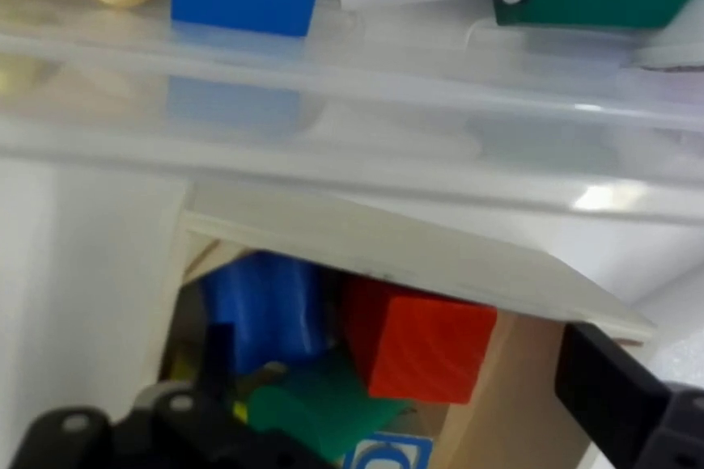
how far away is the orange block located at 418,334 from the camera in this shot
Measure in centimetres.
The camera is 13.8 cm from the orange block located at 418,334.
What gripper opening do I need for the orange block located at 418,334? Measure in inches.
I'd say 1.4 in.
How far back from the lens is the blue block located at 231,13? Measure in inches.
Roughly 6.0 in from the viewpoint.
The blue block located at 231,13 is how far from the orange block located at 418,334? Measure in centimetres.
About 9.4 cm, straight-line.
